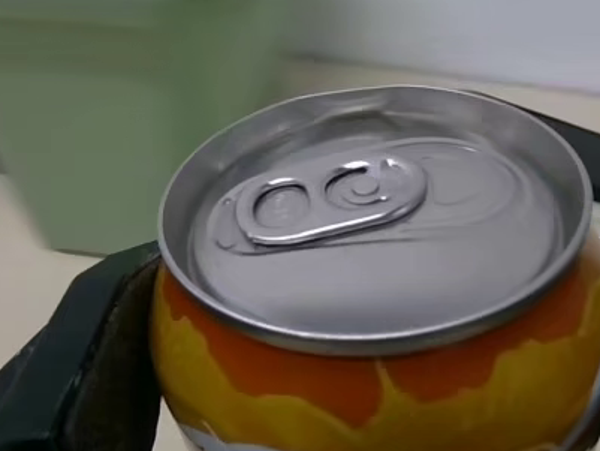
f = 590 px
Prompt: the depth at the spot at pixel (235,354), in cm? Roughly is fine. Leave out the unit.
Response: 6

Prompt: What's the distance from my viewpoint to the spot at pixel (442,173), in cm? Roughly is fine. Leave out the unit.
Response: 8

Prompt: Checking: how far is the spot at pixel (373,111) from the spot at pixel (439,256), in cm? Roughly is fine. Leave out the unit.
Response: 3

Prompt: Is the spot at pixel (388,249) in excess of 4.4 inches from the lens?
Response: No

